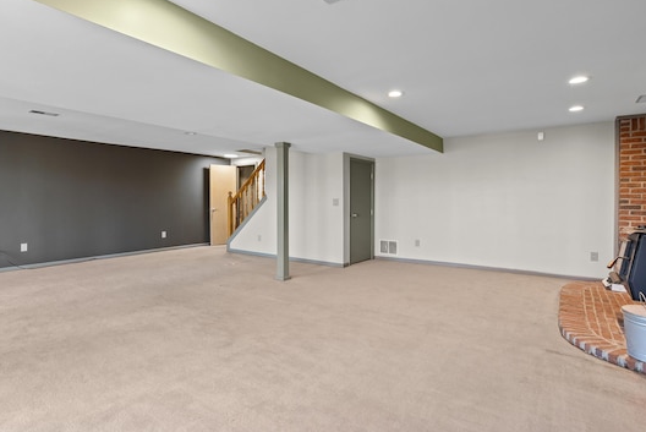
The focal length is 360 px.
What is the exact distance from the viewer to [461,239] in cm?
615

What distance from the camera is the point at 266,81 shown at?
2585mm

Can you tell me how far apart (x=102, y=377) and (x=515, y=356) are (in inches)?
114

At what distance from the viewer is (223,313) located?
3.62 m

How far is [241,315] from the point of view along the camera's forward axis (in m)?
3.60

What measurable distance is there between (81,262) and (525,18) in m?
7.15

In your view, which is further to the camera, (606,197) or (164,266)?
(164,266)

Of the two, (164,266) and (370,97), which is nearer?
(370,97)

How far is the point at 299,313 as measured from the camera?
144 inches

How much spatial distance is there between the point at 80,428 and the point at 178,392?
0.51m

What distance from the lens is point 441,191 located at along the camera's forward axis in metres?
6.32

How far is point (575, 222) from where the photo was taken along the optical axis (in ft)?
17.4

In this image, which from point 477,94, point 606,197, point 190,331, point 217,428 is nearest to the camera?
point 217,428

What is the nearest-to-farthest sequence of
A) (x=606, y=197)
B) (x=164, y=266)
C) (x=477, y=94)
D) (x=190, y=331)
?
1. (x=190, y=331)
2. (x=477, y=94)
3. (x=606, y=197)
4. (x=164, y=266)

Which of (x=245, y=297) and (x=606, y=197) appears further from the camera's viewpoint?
(x=606, y=197)

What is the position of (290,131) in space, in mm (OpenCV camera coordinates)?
(-410, -1045, 4370)

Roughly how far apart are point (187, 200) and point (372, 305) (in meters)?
5.70

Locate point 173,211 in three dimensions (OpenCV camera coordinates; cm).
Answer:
(-338, -12, 785)

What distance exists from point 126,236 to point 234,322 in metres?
4.87

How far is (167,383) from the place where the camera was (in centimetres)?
225

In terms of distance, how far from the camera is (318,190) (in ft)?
21.3

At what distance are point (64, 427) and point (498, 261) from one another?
5.77 metres

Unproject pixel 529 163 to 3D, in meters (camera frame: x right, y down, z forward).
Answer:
(3.08, -0.80, 5.59)
